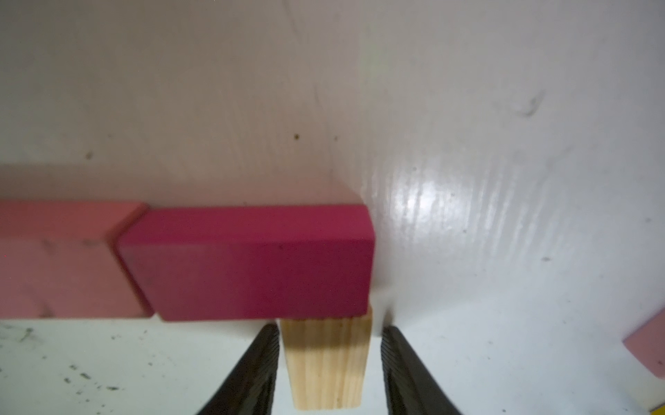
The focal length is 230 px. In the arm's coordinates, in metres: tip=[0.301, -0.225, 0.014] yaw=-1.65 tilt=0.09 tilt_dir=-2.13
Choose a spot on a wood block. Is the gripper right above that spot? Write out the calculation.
Wood block: pixel (326, 362)
Spot straight below the gripper: (331, 338)
Error right in the picture ≈ -0.004 m
Error up in the picture ≈ 0.007 m (measured in the arm's xy plane; from this camera angle, the point appears below the landing spot)
Picture right, in the arm's axes = (cos(yaw), sin(yaw)) = (cos(-1.65), sin(-1.65)) = (-0.079, -0.997)
Picture up, in the arm's axes = (-sin(yaw), cos(yaw)) = (0.997, -0.079)
Move = error right × picture right + error up × picture up = -0.004 × (-0.079, -0.997) + 0.007 × (0.997, -0.079) = (0.007, 0.003) m
New position = tip + move = (0.301, -0.225) + (0.007, 0.003) = (0.308, -0.222) m
Length of the move = √(0.007² + 0.003²) = 0.008 m
Lined up (within 0.02 m)? 0.008 < 0.02, so yes
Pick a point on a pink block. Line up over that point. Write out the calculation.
Pink block: pixel (61, 258)
Spot straight below the gripper: (331, 338)
Error right in the picture ≈ -0.064 m
Error up in the picture ≈ 0.056 m
Picture right, in the arm's axes = (cos(yaw), sin(yaw)) = (cos(-1.65), sin(-1.65)) = (-0.079, -0.997)
Picture up, in the arm's axes = (-sin(yaw), cos(yaw)) = (0.997, -0.079)
Move = error right × picture right + error up × picture up = -0.064 × (-0.079, -0.997) + 0.056 × (0.997, -0.079) = (0.061, 0.059) m
New position = tip + move = (0.301, -0.225) + (0.061, 0.059) = (0.362, -0.166) m
Length of the move = √(0.061² + 0.059²) = 0.085 m
Lined up before the move (within 0.02 m)? 0.085 ≥ 0.02, so no
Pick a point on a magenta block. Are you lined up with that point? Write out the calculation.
Magenta block: pixel (252, 262)
Spot straight below the gripper: (331, 338)
Error right in the picture ≈ -0.020 m
Error up in the picture ≈ 0.053 m
Picture right, in the arm's axes = (cos(yaw), sin(yaw)) = (cos(-1.65), sin(-1.65)) = (-0.079, -0.997)
Picture up, in the arm's axes = (-sin(yaw), cos(yaw)) = (0.997, -0.079)
Move = error right × picture right + error up × picture up = -0.020 × (-0.079, -0.997) + 0.053 × (0.997, -0.079) = (0.054, 0.016) m
New position = tip + move = (0.301, -0.225) + (0.054, 0.016) = (0.355, -0.209) m
Length of the move = √(0.054² + 0.016²) = 0.056 m
Lined up (within 0.02 m)? 0.056 ≥ 0.02, so no
